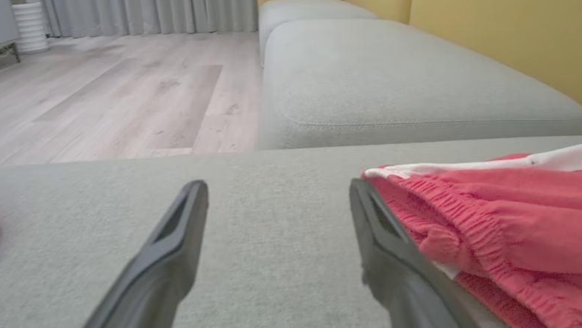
Calculate the distance from the pale wooden floor at pixel (99,93) to the point at (45,133). Tell me briefly.
Around 0.49m.
Which sits in front relative to the camera, the pale wooden floor at pixel (99,93) or the point at (490,10)? Tell me briefly.
The point at (490,10) is in front.
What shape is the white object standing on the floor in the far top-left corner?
It is roughly cylindrical, with ridges around it.
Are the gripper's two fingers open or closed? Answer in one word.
Open
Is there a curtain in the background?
Yes, a grey one.
